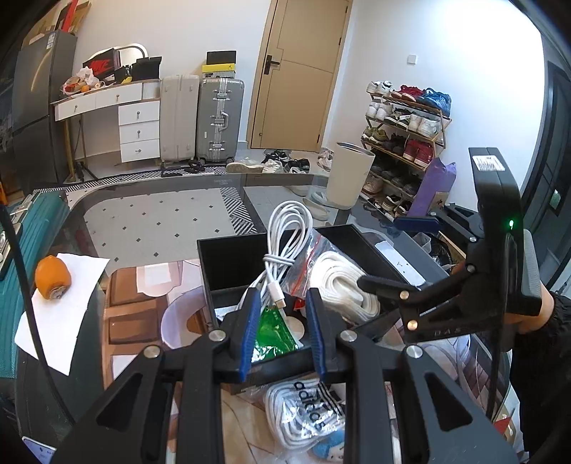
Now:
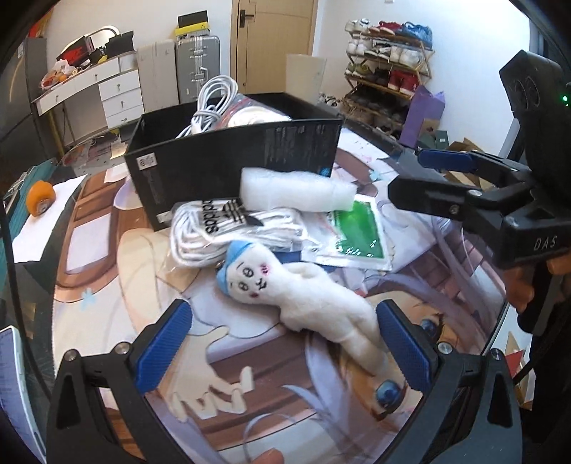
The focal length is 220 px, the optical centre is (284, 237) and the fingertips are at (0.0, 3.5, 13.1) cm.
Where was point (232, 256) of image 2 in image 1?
[336, 442]
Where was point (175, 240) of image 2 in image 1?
[282, 430]
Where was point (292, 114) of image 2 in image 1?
[363, 263]
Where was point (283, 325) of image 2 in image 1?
out of view
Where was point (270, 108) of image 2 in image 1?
[343, 254]
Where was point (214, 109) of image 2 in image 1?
[290, 254]
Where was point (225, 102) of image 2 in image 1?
[299, 241]
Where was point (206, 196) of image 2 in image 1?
[293, 373]
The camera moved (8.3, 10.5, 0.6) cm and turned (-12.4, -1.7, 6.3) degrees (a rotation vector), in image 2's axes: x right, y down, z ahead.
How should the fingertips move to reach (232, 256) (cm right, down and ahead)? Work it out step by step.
Match in image 1: (336, 442)
Lens distortion: too large to triangulate
Depth ≈ 12.1 cm
Right of the camera = (x − centre x) × depth ÷ focal length = (232 − 284) × 12.1 ÷ 220 = -2.9 cm
Down from the camera = (y − centre y) × depth ÷ focal length = (256 − 237) × 12.1 ÷ 220 = 1.0 cm
From the fingertips = (right, down, depth) − fingertips = (-2.9, 1.0, 12.1) − (0.0, 3.5, 13.1) = (-2.9, -2.5, -1.0) cm
Would closing now pinch that exact spot? no
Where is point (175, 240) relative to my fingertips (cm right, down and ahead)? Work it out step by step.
Match in image 1: (282, 430)
Lens distortion: too large to triangulate
Depth ≈ 12.4 cm
Right of the camera ≈ -6.7 cm
Down from the camera ≈ 0.2 cm
From the fingertips = (right, down, depth) − fingertips = (-6.7, 0.2, 12.4) − (0.0, 3.5, 13.1) = (-6.7, -3.3, -0.7) cm
Would closing now pinch that exact spot? no
